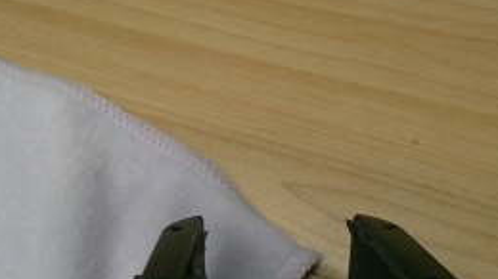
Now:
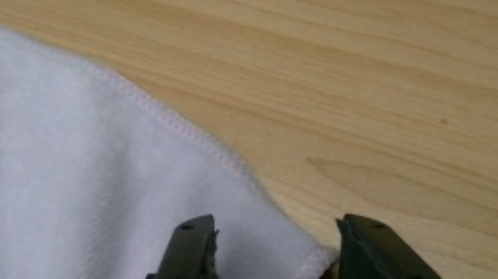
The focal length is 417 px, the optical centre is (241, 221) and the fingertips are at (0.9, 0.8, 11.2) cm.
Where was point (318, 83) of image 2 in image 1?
[292, 106]
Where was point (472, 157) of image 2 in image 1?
[443, 177]
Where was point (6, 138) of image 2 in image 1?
out of view
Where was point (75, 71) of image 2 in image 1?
[51, 92]
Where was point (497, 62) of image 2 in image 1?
[465, 81]
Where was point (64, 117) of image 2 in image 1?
[41, 138]
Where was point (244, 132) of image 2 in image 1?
[220, 155]
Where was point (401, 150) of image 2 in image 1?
[374, 171]
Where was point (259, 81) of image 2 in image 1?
[234, 106]
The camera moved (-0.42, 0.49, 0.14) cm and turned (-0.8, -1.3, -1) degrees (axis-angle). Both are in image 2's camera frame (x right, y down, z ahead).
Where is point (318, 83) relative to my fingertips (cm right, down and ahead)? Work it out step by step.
Match in image 1: (292, 106)
Lens distortion: small
With the camera's turn undone = (292, 106) rotated by (0.8, 1.3, 1) degrees = (304, 100)
Disparity in y = 100 - 83 = 17 px
Pixels from centre = 100 - 221 = -121 px
Depth = (focal length · move down - pixels from centre · move ahead) / disparity = (417 · 0.49 - (-121) · 0.14) / 17 = (204.33 - (-16.94)) / 17 = 221.27 / 17 = 13.0 cm
Right of the camera = (x - centre x) · depth / focal length = (318 - 241) · 13.0 / 417 = 2.4 cm
Down from the camera = (y - centre y) · depth / focal length = (83 - 221) · 13.0 / 417 = -4.3 cm
Offset = (right, down, depth) - fingertips = (2.4, -4.3, 13.0) - (0.9, 0.8, 11.2) = (1.5, -5.1, 1.8) cm
Between the fingers? no
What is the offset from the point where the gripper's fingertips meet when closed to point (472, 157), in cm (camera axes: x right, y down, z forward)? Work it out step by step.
Match in image 1: (443, 177)
Lens distortion: small
With the camera's turn undone = (443, 177) rotated by (0.8, 1.3, 1) degrees = (456, 174)
Disparity in y = 174 - 157 = 17 px
Pixels from centre = 174 - 221 = -47 px
Depth = (focal length · move down - pixels from centre · move ahead) / disparity = (417 · 0.49 - (-47) · 0.14) / 17 = (204.33 - (-6.58)) / 17 = 210.91 / 17 = 12.4 cm
Right of the camera = (x - centre x) · depth / focal length = (472 - 241) · 12.4 / 417 = 6.9 cm
Down from the camera = (y - centre y) · depth / focal length = (157 - 221) · 12.4 / 417 = -1.9 cm
Offset = (right, down, depth) - fingertips = (6.9, -1.9, 12.4) - (0.9, 0.8, 11.2) = (6.0, -2.7, 1.2) cm
Between the fingers? no
